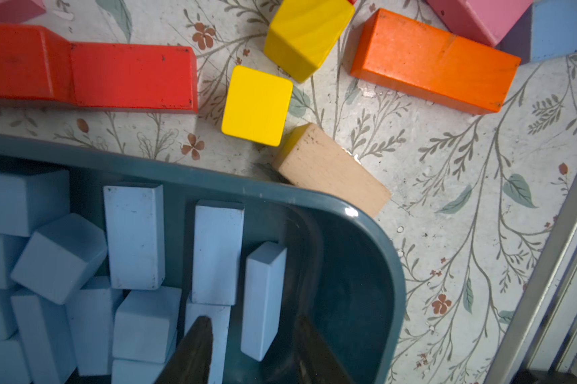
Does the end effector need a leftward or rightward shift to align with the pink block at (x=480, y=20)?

right

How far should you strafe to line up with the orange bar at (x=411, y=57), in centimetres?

8.2 right

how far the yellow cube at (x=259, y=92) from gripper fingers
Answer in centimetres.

9.5

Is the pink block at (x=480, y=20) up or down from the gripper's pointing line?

up

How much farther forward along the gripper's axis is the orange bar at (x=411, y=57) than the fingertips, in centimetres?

7.7

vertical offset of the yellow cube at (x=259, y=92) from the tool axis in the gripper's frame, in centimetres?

8.2 up

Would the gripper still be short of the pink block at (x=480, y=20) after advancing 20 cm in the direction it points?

No.

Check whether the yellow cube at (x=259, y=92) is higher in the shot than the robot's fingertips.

Yes.

